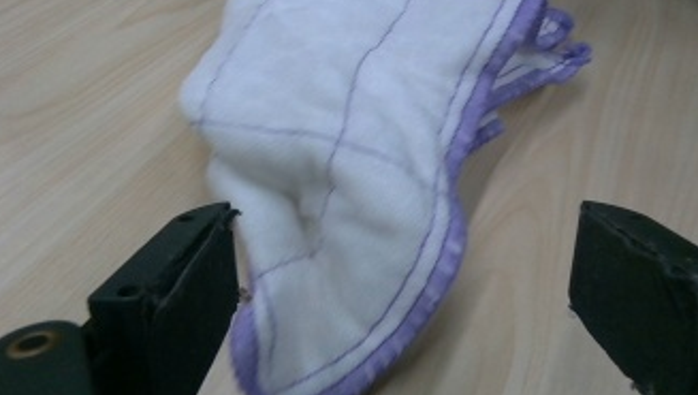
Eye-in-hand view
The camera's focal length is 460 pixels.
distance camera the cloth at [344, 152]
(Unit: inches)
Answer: 5.1 inches
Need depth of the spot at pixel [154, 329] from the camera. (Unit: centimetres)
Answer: 6.5 centimetres
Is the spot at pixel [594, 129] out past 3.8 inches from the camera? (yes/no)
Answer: yes
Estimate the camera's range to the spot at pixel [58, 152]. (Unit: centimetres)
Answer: 17.3 centimetres
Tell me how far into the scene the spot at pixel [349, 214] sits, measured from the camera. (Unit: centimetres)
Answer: 12.7 centimetres
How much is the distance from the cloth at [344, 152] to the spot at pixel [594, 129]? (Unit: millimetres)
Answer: 123 millimetres
